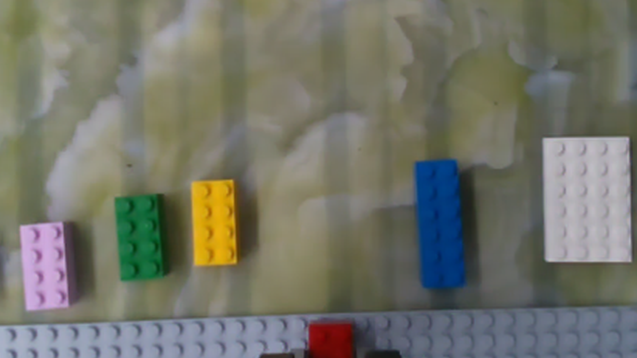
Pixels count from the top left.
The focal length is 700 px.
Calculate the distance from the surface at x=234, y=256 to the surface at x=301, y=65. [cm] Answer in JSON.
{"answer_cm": 7.8}

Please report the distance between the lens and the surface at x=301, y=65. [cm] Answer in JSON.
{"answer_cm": 27.4}

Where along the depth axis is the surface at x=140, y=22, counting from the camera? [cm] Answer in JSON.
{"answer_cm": 27.7}

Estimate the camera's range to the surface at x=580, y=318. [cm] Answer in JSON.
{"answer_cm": 26.7}

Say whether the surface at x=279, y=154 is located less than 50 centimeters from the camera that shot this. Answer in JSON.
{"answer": true}

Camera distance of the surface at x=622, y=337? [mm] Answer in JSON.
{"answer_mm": 266}

